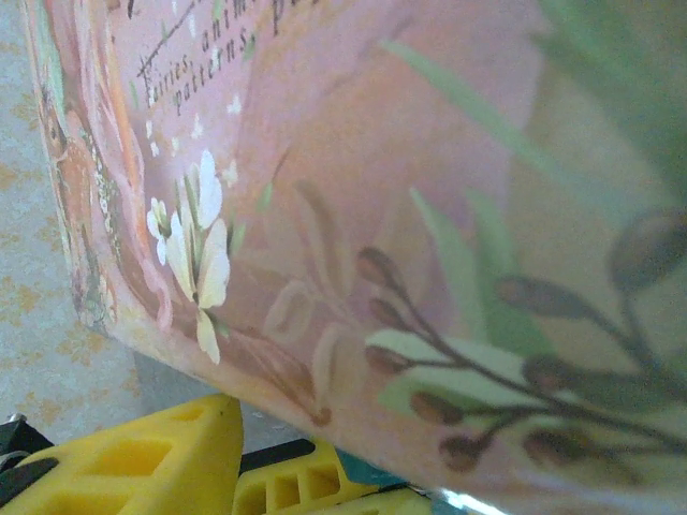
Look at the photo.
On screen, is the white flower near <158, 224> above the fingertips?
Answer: Yes
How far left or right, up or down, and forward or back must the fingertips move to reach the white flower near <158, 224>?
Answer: Left: 40 millimetres; up: 40 millimetres; forward: 13 millimetres
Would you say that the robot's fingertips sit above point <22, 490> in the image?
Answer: Yes
